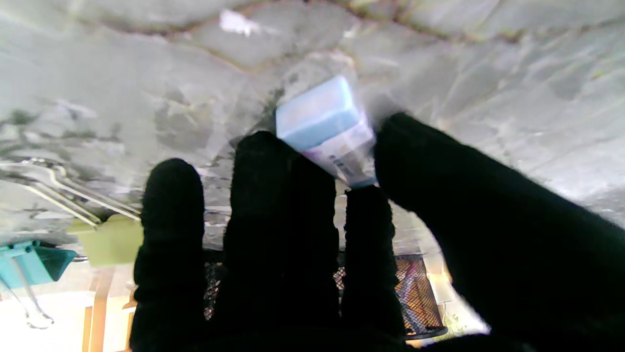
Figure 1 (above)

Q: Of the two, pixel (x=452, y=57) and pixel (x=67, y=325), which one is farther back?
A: Pixel (x=67, y=325).
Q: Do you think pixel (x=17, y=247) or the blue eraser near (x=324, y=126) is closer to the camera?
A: The blue eraser near (x=324, y=126).
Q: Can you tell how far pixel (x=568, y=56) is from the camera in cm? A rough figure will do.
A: 7 cm.
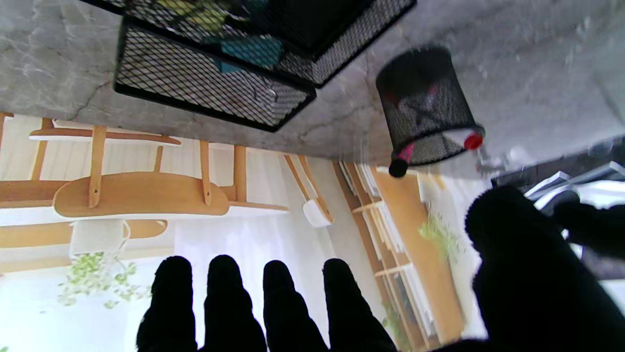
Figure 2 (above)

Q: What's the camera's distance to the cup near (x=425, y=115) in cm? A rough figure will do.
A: 26 cm.
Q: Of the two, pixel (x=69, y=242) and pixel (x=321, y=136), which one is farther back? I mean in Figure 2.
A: Pixel (x=321, y=136).
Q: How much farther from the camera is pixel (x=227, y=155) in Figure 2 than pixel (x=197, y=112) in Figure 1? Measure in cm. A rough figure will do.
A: 33 cm.
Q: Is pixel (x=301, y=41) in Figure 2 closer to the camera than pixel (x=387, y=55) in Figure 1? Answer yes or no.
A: No.
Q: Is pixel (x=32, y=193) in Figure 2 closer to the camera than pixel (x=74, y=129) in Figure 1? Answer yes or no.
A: No.
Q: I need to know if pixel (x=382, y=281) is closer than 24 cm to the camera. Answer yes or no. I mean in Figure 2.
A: No.
